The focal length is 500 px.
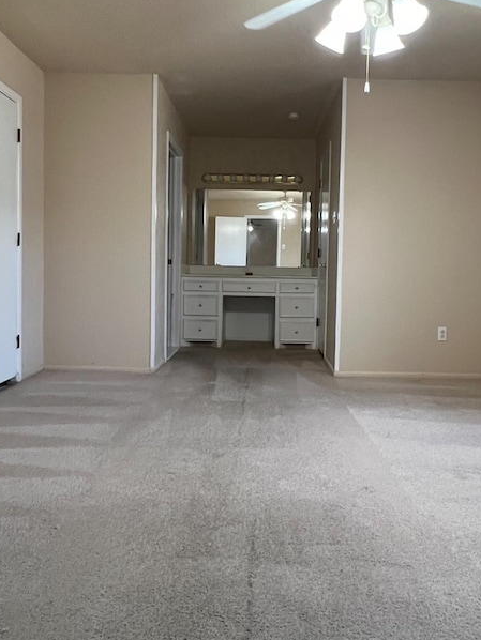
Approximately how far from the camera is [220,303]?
5360 millimetres

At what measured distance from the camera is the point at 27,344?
12.4ft

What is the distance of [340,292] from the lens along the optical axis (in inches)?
154

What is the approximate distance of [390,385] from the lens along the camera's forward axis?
3637 millimetres

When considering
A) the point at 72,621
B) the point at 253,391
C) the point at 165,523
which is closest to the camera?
the point at 72,621

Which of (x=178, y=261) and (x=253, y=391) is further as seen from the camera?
(x=178, y=261)

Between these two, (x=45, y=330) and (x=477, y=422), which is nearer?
(x=477, y=422)

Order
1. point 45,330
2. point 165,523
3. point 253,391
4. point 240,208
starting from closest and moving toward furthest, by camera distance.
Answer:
point 165,523
point 253,391
point 45,330
point 240,208

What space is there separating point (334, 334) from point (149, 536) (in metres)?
2.73

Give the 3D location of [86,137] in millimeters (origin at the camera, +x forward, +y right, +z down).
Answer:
(3909, -1207, -1438)

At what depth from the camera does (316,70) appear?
3538 mm

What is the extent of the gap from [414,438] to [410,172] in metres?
2.23

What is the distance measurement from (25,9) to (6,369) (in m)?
2.24

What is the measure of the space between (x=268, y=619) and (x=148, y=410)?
6.00 ft

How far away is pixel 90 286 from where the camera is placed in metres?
4.01

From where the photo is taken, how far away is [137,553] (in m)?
1.49

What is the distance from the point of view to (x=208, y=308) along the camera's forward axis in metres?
5.36

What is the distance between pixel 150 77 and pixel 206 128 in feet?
5.61

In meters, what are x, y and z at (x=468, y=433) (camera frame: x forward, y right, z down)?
(2.56, 1.16, 0.57)

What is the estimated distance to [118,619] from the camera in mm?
1225

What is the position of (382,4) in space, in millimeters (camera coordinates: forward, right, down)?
(2025, 607, -1345)

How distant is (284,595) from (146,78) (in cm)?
369

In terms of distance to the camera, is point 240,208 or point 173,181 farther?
point 240,208
